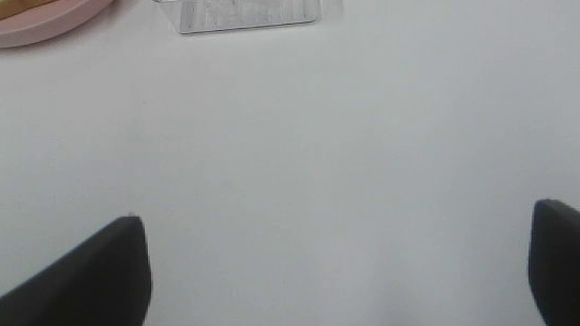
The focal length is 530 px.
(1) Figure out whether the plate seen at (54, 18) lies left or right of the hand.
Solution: left
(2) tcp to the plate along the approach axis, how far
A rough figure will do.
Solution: approx. 331 millimetres
